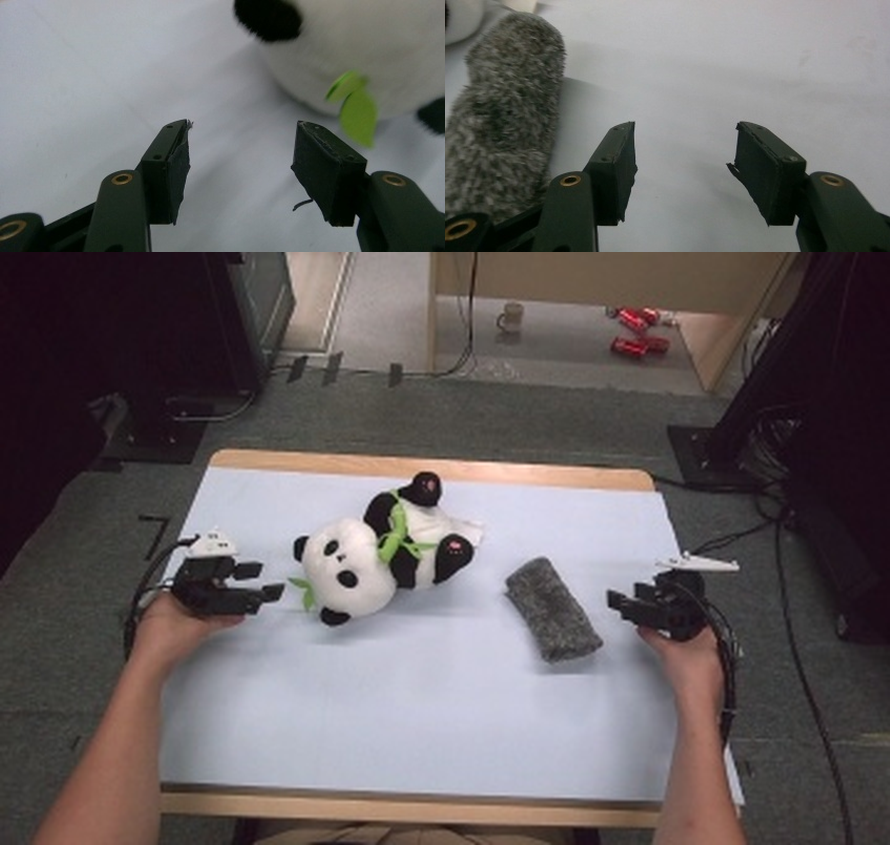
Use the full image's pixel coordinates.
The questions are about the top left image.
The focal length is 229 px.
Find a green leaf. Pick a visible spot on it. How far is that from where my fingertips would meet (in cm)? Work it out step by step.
Where the fingertips would meet: pixel (242, 141), depth ≈ 11.4 cm
Green leaf: pixel (360, 112), depth ≈ 13.1 cm
Ahead = object depth - fingertip depth = 13.1 - 11.4 = 1.7 cm
Right of the fingertips ≈ 7.0 cm
Down from the fingertips ≈ -1.5 cm
Total distance = sqrt(ahead^2 + right^2 + down^2) = sqrt(1.7^2 + 7.0^2 + (-1.5)^2) = 7.4 cm
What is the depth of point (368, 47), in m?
0.11
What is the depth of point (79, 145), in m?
0.14
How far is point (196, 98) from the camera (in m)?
0.16
